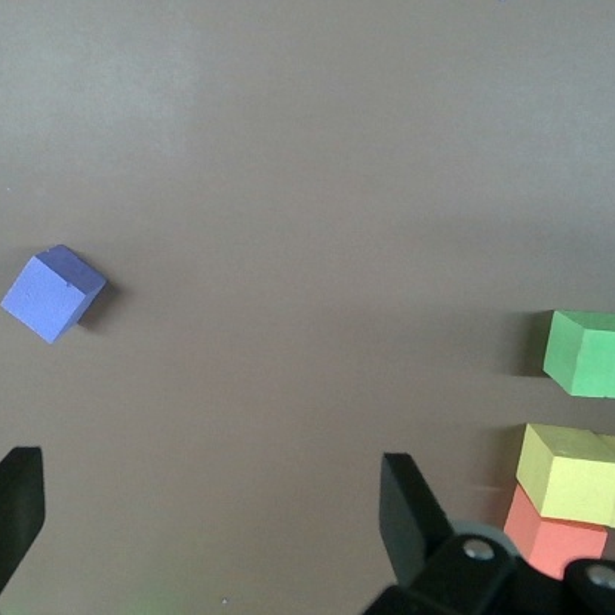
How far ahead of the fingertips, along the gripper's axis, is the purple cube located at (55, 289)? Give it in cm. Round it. Counting only the direction the gripper points, the purple cube located at (55, 289) is ahead of the jaw tips by 35cm.
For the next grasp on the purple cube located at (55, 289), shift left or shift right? To grasp the purple cube located at (55, 289), the jaws have to slide left.
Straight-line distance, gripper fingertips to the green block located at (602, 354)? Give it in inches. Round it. Right now, the green block located at (602, 354) is 17in from the gripper tips.
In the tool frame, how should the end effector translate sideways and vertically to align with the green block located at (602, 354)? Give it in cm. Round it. The alignment correction needed for the green block located at (602, 354) in the gripper frame is 30cm right and 4cm down.
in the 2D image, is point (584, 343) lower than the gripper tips No.
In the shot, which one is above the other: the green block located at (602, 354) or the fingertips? The green block located at (602, 354) appears above the fingertips in the shot.
